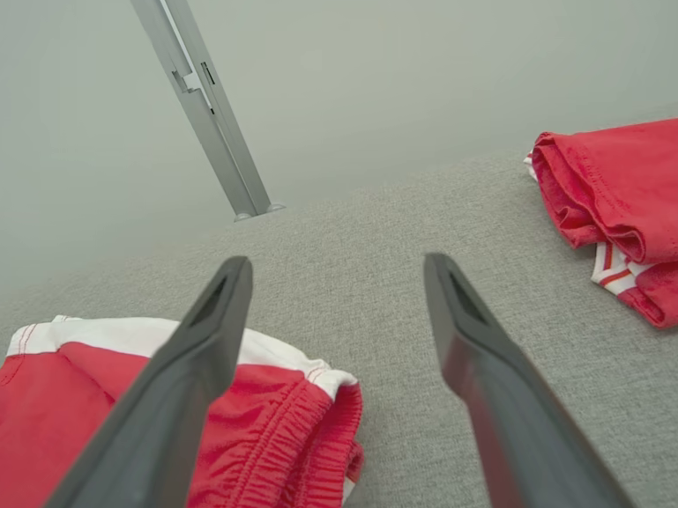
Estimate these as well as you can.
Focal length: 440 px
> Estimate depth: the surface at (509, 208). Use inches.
12.8 inches
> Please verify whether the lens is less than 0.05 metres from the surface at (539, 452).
No
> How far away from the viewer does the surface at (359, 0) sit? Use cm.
59.8 centimetres
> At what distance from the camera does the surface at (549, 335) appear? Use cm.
22.6 centimetres
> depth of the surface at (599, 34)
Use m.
0.624 metres
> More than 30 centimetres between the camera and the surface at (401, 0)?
Yes
